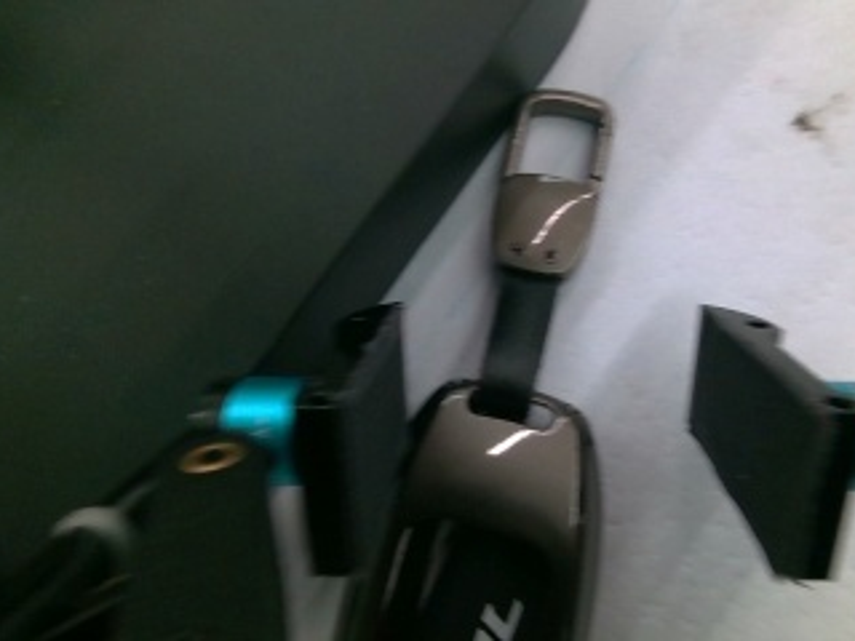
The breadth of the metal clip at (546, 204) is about 0.020 m.
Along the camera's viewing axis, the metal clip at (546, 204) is 0.117 m out.
